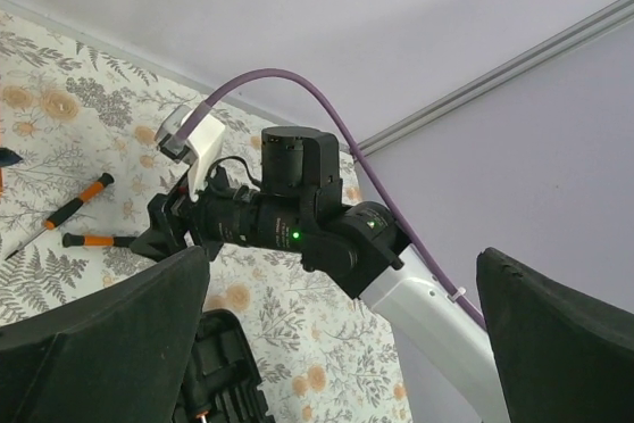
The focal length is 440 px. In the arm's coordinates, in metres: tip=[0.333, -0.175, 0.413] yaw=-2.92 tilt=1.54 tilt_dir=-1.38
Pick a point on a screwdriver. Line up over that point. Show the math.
Screwdriver: at (67, 212)
Where the gripper would land: left of the image
Offset right in the image: about 0.008 m
Offset up in the image: about 0.201 m
Image right, in the arm's axes = (cos(yaw), sin(yaw)) = (cos(-2.92), sin(-2.92)) = (-0.976, -0.220)
Image up, in the arm's axes = (-sin(yaw), cos(yaw)) = (0.220, -0.976)
Move = offset right * image right + offset up * image up = 0.008 * (-0.976, -0.220) + 0.201 * (0.220, -0.976) = (0.036, -0.198) m
Target = tip + move = (0.333, -0.175) + (0.036, -0.198) = (0.369, -0.373) m
Distance to move = sqrt(0.036^2 + (-0.198)^2) = 0.201 m
Lined up before moving (within 0.02 m)? 0.201 >= 0.02, so no
